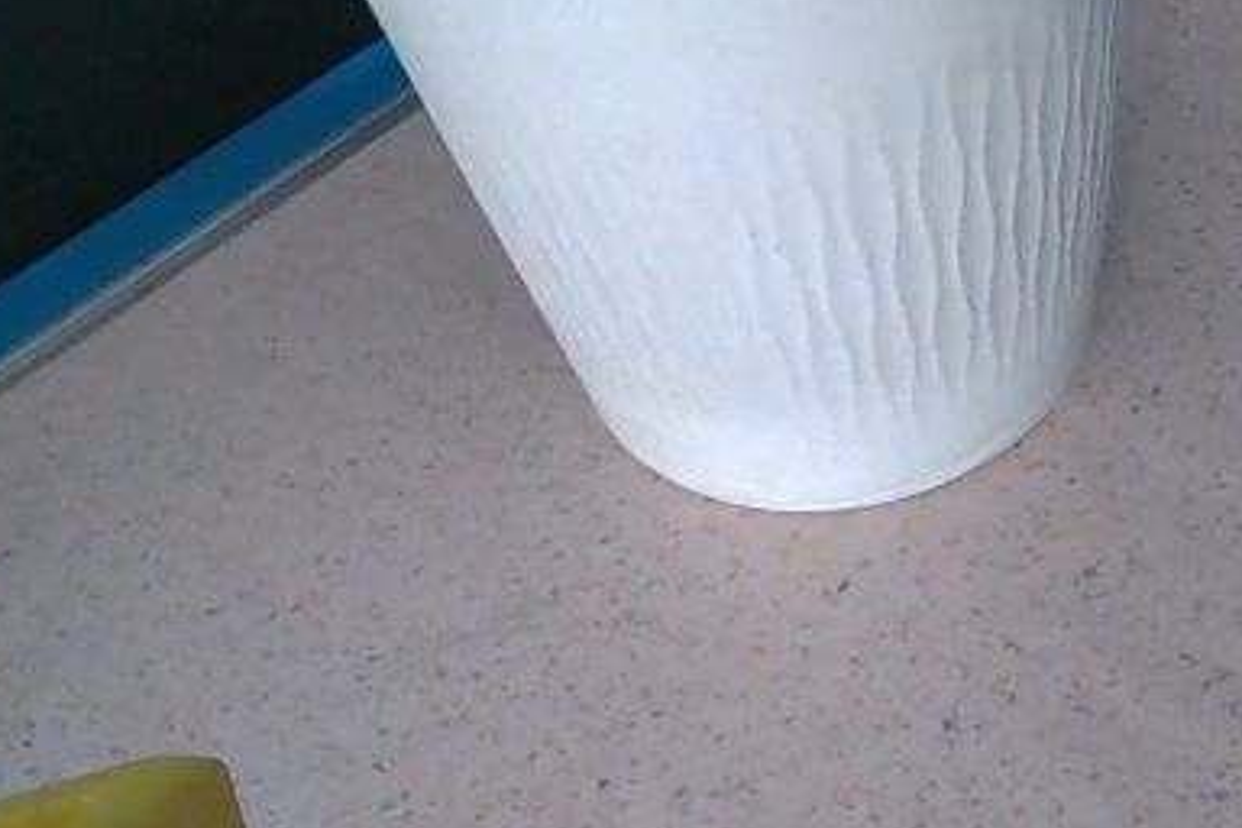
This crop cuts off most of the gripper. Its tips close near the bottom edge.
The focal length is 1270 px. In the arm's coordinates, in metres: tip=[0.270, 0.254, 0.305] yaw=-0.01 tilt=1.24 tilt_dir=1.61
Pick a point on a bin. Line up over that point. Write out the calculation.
Bin: pixel (787, 173)
Where the gripper would land: below the picture
Gap right in the picture: about -0.021 m
Gap up in the picture: about 0.227 m
Picture right, in the arm's axes = (cos(yaw), sin(yaw)) = (cos(-0.01), sin(-0.01)) = (1.000, -0.010)
Picture up, in the arm's axes = (-sin(yaw), cos(yaw)) = (0.010, 1.000)
Move = gap right * picture right + gap up * picture up = -0.021 * (1.000, -0.010) + 0.227 * (0.010, 1.000) = (-0.019, 0.227) m
New position = tip + move = (0.270, 0.254) + (-0.019, 0.227) = (0.251, 0.481) m
Distance to move = sqrt((-0.019)^2 + 0.227^2) = 0.228 m
Already lined up (within 0.02 m)? 0.228 >= 0.02, so no
